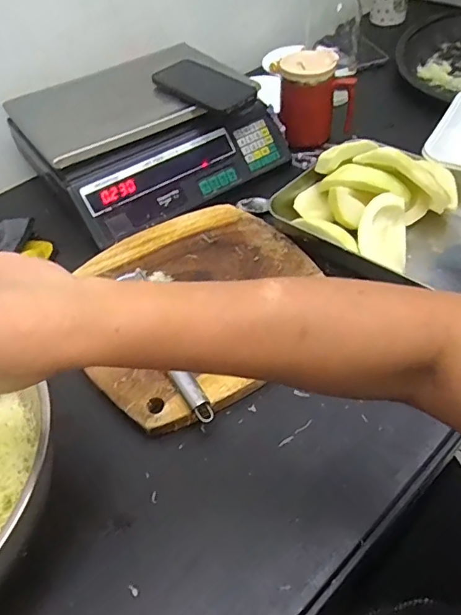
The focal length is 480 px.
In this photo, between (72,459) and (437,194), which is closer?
(72,459)

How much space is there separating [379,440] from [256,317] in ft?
0.858

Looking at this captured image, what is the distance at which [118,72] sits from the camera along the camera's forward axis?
726 millimetres

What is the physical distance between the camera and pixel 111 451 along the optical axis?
46.9 cm

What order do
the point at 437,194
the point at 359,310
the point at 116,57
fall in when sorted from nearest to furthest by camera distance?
the point at 359,310 → the point at 437,194 → the point at 116,57

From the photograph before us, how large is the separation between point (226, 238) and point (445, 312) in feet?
1.339

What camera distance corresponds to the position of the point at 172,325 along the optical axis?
0.270 m

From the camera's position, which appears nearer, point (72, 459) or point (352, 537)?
point (352, 537)

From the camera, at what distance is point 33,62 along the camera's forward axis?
759mm

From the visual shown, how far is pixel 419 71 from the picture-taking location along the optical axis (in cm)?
97.8

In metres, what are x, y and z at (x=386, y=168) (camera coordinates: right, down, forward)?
(0.204, -0.181, 0.626)

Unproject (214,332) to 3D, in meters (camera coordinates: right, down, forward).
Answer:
(-0.009, 0.014, 0.273)

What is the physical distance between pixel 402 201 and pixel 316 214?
11.5 cm

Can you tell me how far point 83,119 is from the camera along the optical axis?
0.721 metres

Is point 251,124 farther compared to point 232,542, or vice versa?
point 251,124

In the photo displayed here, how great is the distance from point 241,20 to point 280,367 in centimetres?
104.9

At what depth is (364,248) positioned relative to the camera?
1.955ft

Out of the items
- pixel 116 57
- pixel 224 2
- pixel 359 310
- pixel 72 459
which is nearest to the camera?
pixel 359 310

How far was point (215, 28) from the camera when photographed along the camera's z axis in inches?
42.52

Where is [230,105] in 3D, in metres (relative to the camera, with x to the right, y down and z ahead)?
(0.000, -0.287, 0.680)

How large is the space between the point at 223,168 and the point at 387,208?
0.253m

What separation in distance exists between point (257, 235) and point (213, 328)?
1.292 feet

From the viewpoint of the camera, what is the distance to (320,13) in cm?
83.5
